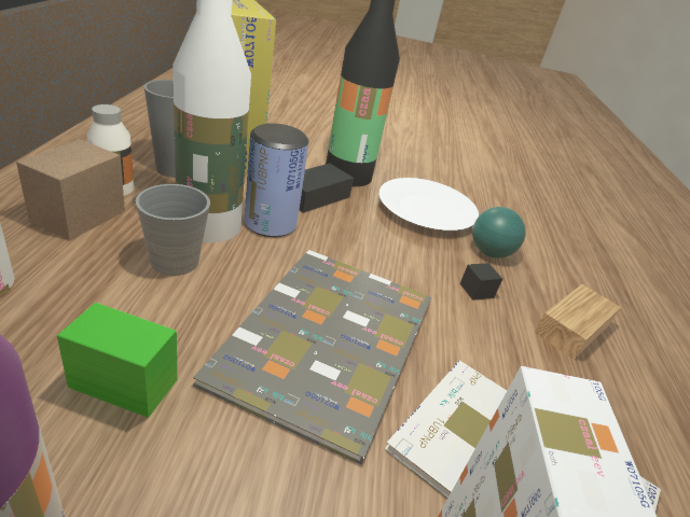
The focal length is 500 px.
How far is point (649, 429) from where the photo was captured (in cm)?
46.6

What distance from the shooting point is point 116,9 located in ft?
3.40

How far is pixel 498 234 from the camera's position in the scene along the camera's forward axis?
24.47 inches

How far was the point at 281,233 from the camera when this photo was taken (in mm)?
608

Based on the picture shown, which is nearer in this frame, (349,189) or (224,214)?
(224,214)

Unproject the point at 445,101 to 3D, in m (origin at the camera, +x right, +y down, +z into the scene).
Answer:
(0.244, -0.379, 1.211)

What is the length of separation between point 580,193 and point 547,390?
765mm

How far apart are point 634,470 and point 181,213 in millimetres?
466

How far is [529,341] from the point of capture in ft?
1.76

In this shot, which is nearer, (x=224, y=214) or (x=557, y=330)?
(x=557, y=330)

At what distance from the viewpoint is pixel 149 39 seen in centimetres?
120.1

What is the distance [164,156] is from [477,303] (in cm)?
44.3

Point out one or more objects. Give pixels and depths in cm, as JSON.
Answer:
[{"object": "cup", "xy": [173, 235], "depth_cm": 48.4}, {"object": "block", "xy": [577, 320], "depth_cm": 53.4}, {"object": "book", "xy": [320, 353], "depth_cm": 45.6}]

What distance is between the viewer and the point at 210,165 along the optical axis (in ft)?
1.72

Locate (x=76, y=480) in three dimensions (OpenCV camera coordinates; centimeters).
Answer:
(-18.1, 15.0, 33.6)

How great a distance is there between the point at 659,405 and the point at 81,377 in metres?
0.53

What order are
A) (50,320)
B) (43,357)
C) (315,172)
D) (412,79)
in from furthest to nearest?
(412,79) > (315,172) > (50,320) > (43,357)

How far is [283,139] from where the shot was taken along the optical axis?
0.55 m
